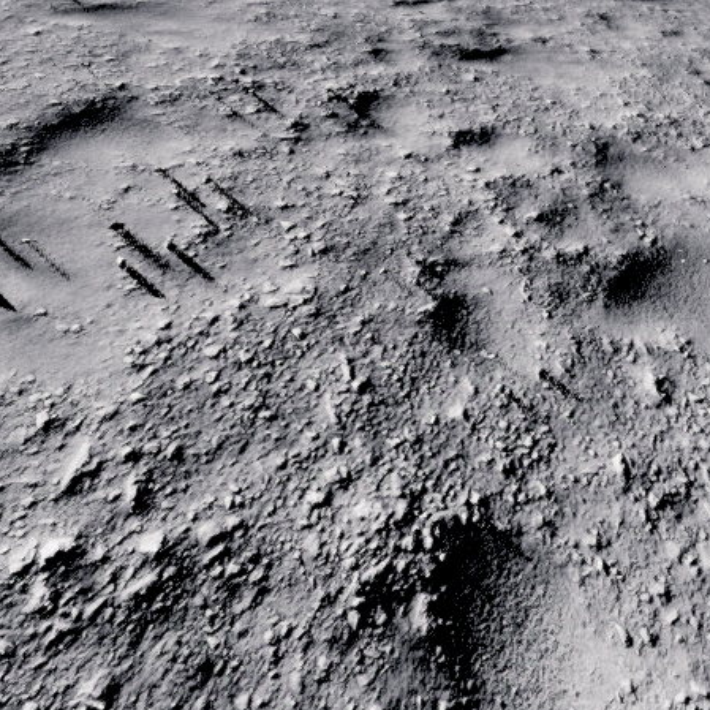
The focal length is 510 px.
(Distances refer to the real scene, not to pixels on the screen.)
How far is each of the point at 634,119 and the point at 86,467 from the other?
5463 millimetres

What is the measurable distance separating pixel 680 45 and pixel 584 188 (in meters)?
5.38

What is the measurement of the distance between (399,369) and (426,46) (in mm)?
4984

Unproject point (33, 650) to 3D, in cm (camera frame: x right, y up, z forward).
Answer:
(-93, -86, 160)

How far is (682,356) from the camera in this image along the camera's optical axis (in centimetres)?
256

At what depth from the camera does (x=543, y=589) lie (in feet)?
5.78

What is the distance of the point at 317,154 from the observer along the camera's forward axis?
12.2 ft

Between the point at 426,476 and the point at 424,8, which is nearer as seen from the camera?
the point at 426,476

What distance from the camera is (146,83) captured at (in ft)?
14.0

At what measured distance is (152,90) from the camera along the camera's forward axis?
419 cm

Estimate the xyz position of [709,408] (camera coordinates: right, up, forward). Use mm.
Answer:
(1738, -262, 2332)

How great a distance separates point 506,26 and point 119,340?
6.96 metres

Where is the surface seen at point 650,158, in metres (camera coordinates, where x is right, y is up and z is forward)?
(2.61, 1.73, 4.17)

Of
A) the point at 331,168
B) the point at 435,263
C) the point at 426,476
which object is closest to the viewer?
the point at 426,476

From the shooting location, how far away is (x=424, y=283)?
110 inches

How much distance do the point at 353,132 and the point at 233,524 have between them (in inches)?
128

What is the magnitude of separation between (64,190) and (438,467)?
108 inches

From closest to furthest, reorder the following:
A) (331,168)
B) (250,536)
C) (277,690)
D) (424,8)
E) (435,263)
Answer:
(277,690)
(250,536)
(435,263)
(331,168)
(424,8)

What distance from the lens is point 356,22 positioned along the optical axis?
19.8 ft

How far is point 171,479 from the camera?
1.97 metres

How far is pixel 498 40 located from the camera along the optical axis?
6194mm

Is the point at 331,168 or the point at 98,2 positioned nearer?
the point at 331,168

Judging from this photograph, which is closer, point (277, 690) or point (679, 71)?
point (277, 690)
